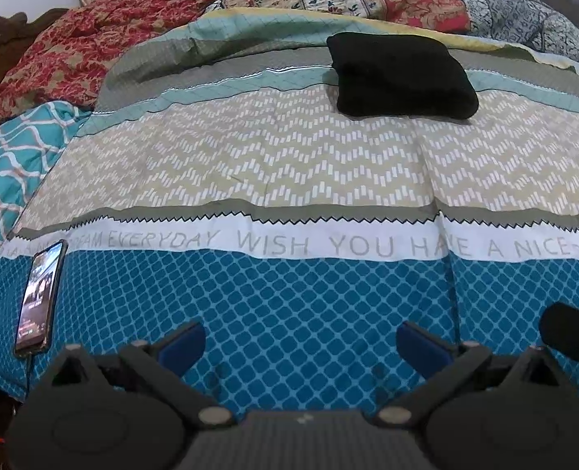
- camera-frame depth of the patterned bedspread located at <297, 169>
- 31.5 centimeters
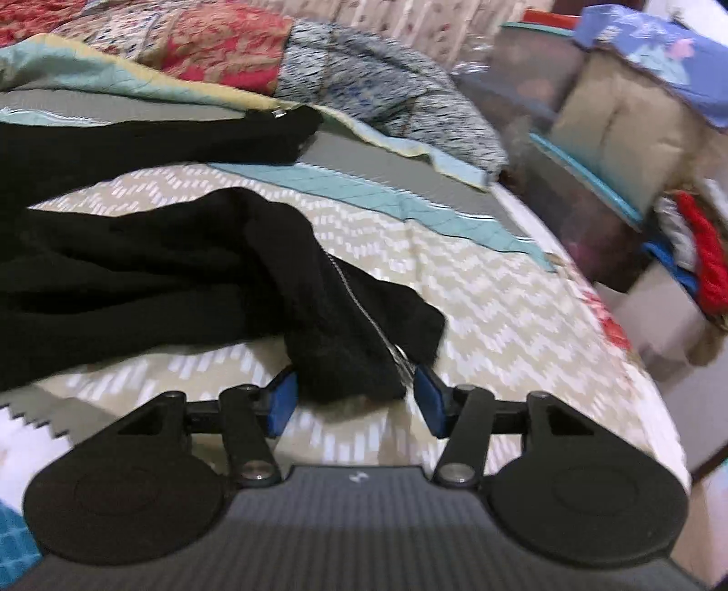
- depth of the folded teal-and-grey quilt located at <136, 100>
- 39.7 centimeters
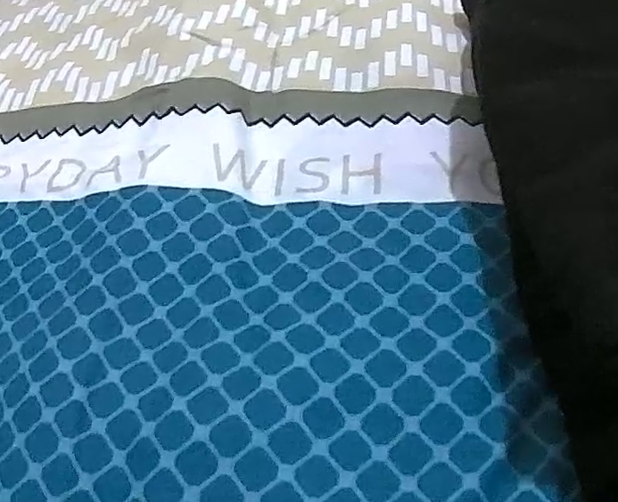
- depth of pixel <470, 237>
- 20.9 centimeters
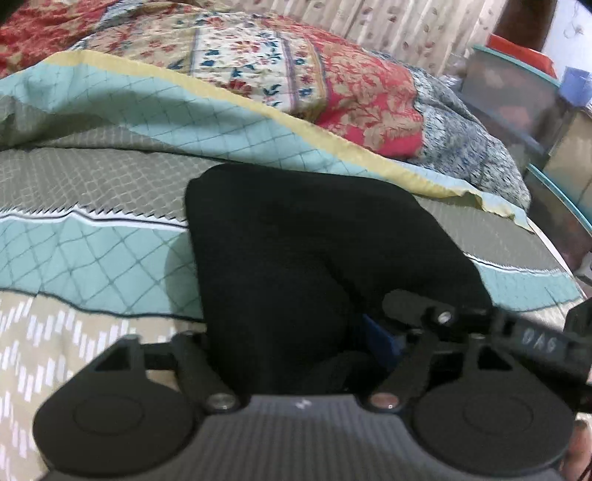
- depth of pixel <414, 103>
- 42.6 centimeters
